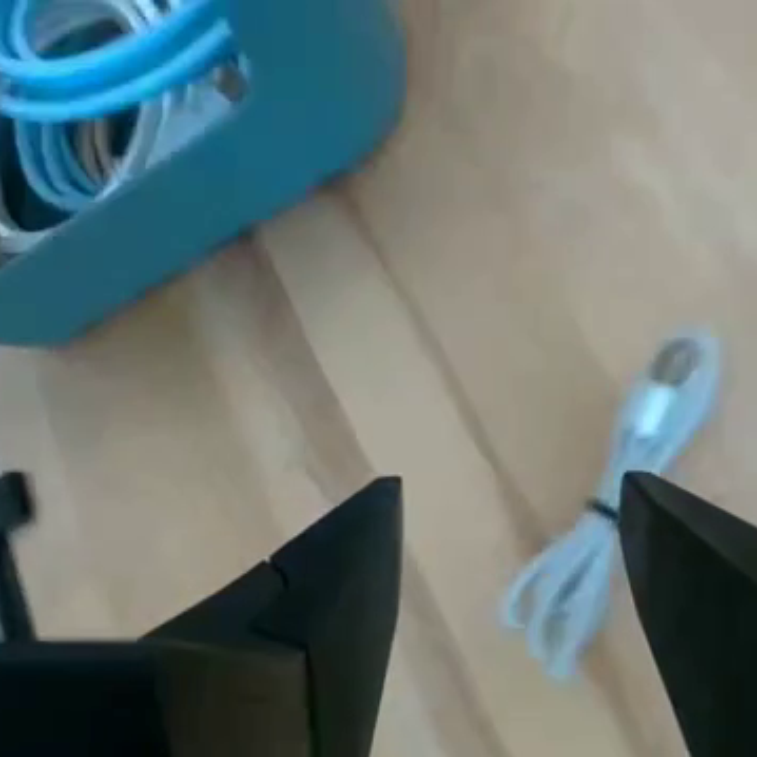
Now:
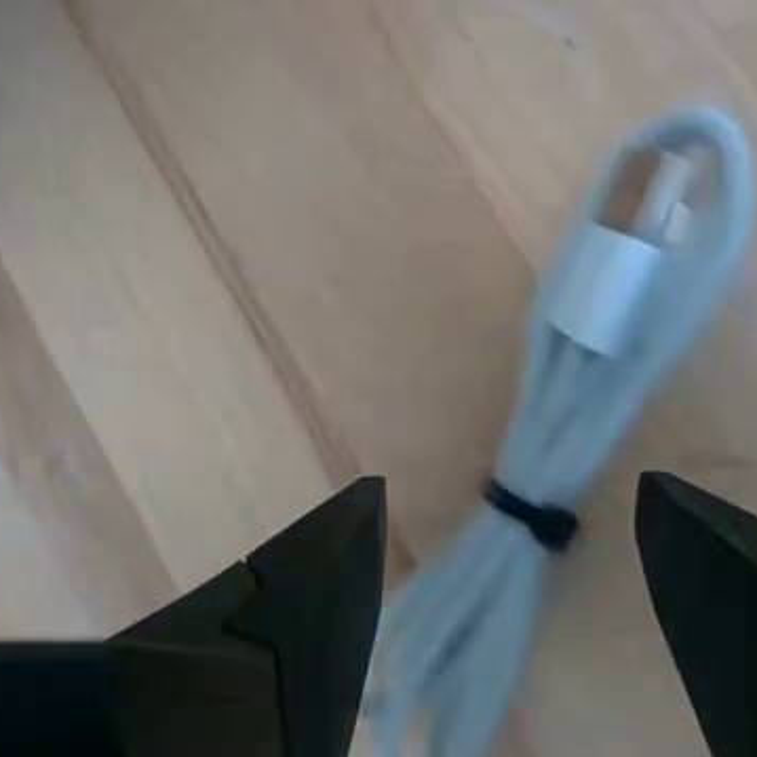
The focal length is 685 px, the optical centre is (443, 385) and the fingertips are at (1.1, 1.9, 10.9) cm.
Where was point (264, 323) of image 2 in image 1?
[467, 408]
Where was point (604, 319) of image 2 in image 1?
[649, 422]
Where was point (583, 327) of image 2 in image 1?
[639, 426]
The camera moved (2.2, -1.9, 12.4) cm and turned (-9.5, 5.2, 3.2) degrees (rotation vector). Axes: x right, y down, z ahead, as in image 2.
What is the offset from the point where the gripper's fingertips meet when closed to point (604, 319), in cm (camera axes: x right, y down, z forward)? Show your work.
Match in image 1: (649, 422)
Lens distortion: small, but the parallax is too slight for a reliable depth
Estimated depth ≈ 10.9 cm
Right of the camera = (x - centre x) · depth / focal length = (604 - 443) · 10.9 / 685 = 2.6 cm
Down from the camera = (y - centre y) · depth / focal length = (319 - 385) · 10.9 / 685 = -1.1 cm
From the fingertips = (right, down, depth) - fingertips = (2.6, -1.1, 10.9) - (1.1, 1.9, 10.9) = (1.5, -3.0, 0.0) cm
Is that point where the fingertips would close? no
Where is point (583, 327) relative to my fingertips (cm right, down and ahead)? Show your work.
Match in image 1: (639, 426)
Lens distortion: small
Without the rotation = (639, 426) rotated by (9.5, -5.2, -3.2) degrees = (573, 303)
Parallax in y = 303 - 327 = -24 px
Pixels from centre = 303 - 385 = -82 px
Depth = (focal length · move down - pixels from centre · move ahead) / parallax = (685 · (-1.9) - (-82) · 12.4) / (-24) = (-1301.5 - (-1016.8)) / (-24) = -284.7 / (-24) = 11.9 cm
Right of the camera = (x - centre x) · depth / focal length = (583 - 443) · 11.9 / 685 = 2.4 cm
Down from the camera = (y - centre y) · depth / focal length = (327 - 385) · 11.9 / 685 = -1.0 cm
From the fingertips = (right, down, depth) - fingertips = (2.4, -1.0, 11.9) - (1.1, 1.9, 10.9) = (1.3, -2.9, 1.0) cm
Is that point where the fingertips would close? no
